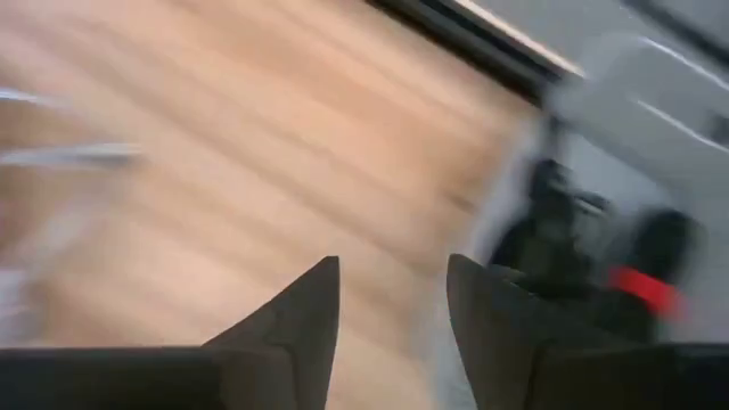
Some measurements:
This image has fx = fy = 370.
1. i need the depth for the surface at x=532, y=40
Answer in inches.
around 9.6 in
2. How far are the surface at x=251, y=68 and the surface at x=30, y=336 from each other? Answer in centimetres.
around 19.4 cm
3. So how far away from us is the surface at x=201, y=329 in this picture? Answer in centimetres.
around 20.8 cm
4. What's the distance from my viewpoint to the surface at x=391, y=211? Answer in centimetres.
around 22.7 cm
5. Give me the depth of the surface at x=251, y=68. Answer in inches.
around 8.9 in
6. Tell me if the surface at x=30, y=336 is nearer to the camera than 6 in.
no
